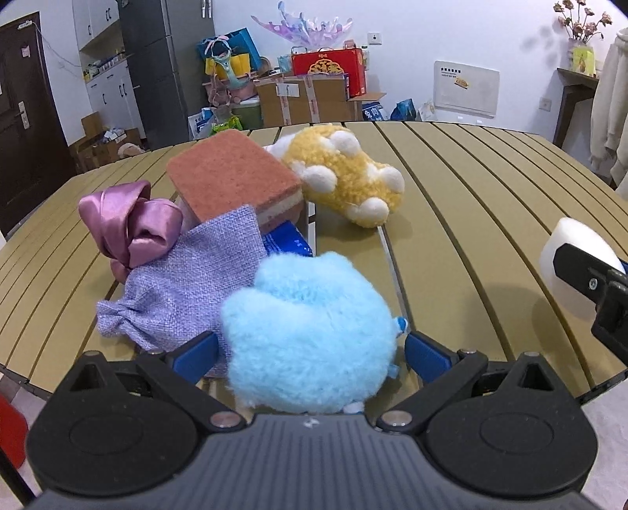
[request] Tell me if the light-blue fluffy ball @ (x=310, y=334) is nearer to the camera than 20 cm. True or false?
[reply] True
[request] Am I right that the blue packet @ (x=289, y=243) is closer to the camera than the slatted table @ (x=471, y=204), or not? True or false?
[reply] True
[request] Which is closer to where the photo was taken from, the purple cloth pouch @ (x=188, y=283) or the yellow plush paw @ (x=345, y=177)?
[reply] purple cloth pouch
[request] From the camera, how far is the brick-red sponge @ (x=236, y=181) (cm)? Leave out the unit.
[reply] 18.8
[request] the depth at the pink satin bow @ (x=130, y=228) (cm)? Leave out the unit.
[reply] 15.1
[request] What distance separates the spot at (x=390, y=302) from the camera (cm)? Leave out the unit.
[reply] 18.4
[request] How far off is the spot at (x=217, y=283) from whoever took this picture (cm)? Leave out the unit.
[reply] 16.8
